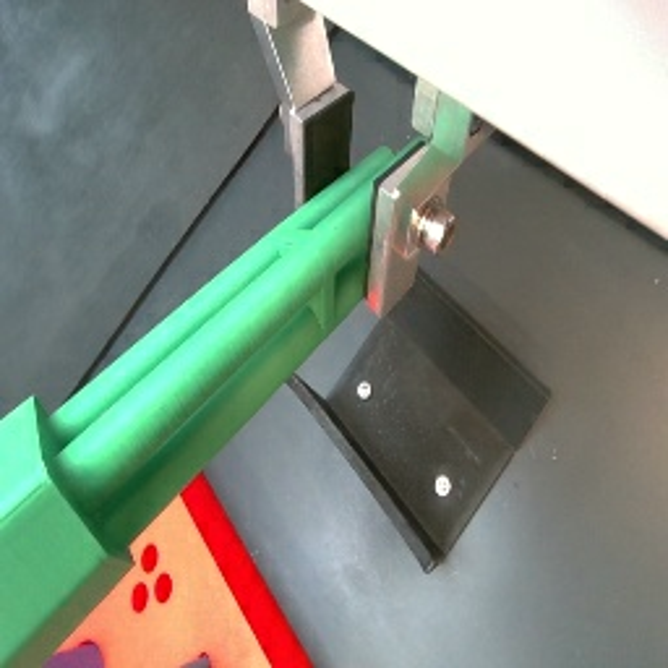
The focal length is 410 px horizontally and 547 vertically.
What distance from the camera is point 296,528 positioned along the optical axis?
0.311 meters

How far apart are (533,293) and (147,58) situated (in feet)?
1.212

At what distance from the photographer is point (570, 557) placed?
0.819 ft

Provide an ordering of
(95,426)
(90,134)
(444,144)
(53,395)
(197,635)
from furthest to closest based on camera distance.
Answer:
1. (53,395)
2. (90,134)
3. (197,635)
4. (444,144)
5. (95,426)

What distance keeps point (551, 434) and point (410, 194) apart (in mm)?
211

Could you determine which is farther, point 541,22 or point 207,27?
point 207,27

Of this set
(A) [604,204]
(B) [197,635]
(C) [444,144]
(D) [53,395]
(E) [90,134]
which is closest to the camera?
(C) [444,144]

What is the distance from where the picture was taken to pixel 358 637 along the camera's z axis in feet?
0.911

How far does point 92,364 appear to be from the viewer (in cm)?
41.8

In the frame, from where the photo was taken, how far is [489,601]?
0.258 metres

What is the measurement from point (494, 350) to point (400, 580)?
0.132 metres

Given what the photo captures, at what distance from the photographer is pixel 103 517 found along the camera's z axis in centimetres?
10.1

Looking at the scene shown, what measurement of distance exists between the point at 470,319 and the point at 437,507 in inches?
3.83

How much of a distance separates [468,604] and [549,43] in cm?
26.4

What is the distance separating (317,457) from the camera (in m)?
0.319

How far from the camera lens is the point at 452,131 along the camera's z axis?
4.83 inches

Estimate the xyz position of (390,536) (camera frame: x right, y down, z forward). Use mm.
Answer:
(45, 106, 287)

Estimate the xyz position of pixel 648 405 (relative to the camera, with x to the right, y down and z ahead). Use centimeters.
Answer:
(20.4, 3.3, 25.5)

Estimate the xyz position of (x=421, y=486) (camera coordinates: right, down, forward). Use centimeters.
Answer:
(6.6, 7.8, 28.1)

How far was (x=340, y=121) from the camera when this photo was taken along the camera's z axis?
144 millimetres

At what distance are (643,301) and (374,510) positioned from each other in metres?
0.211

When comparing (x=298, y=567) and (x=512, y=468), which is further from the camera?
(x=298, y=567)

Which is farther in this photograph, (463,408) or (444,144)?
(463,408)
